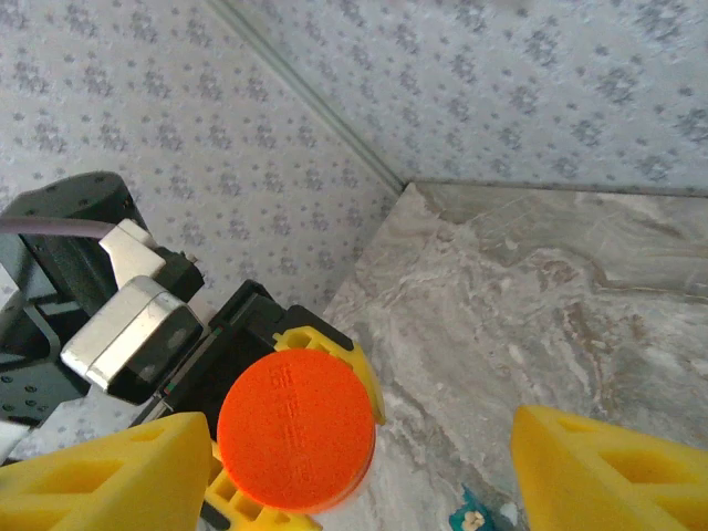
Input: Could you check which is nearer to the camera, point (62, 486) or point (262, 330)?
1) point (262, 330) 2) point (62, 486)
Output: 2)
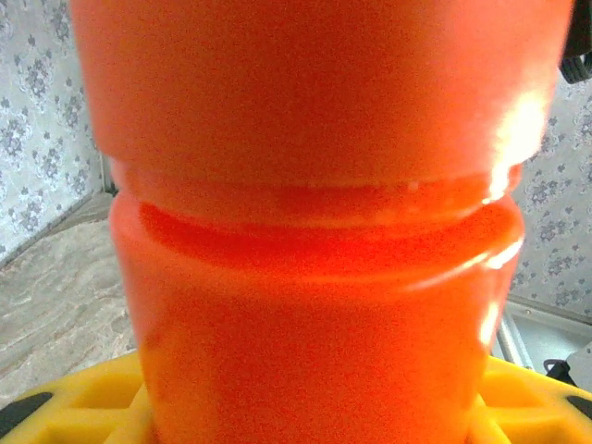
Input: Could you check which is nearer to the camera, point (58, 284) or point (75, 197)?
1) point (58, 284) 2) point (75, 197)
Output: 1)
